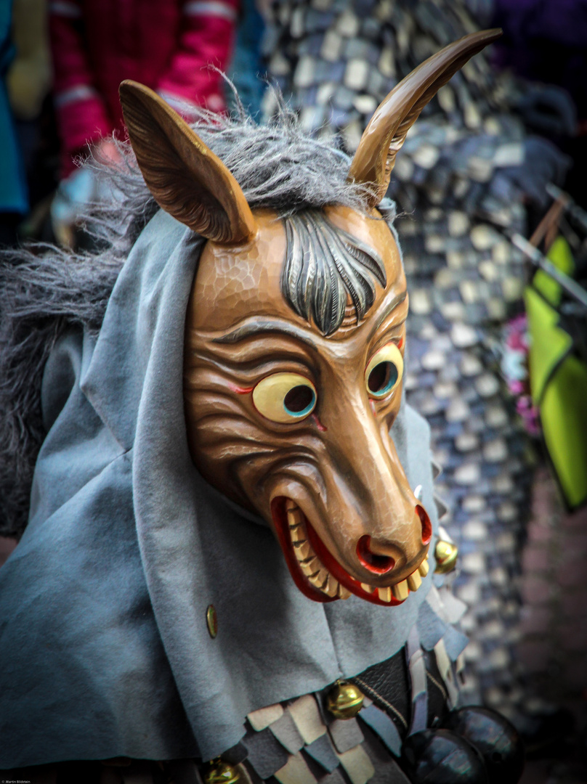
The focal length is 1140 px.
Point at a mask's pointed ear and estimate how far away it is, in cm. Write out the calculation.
Location: (408, 111)
Opposite edges: (354, 180), (482, 30)
Size in the image = √((482 - 354)² + (180 - 30)²) = 197 px
True size ≈ 15.1 cm
Depth = focal length × true size / size in the image = 1140 × 15.1 / 197 = 87.4 cm
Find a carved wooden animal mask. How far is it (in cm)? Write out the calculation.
Location: (301, 348)
Opposite edges: (147, 89), (340, 595)
Size in the image = √((340 - 147)² + (595 - 89)²) = 542 px
True size ≈ 39.8 cm
Depth = focal length × true size / size in the image = 1140 × 39.8 / 542 = 83.7 cm
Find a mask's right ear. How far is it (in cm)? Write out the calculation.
Location: (184, 170)
Opposite edges: (120, 84), (240, 241)
Size in the image = √((240 - 120)² + (241 - 84)²) = 198 px
True size ≈ 14.0 cm
Depth = focal length × true size / size in the image = 1140 × 14.0 / 198 = 80.6 cm
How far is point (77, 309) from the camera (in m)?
0.982
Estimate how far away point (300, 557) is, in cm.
85.2
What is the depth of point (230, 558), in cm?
90.3
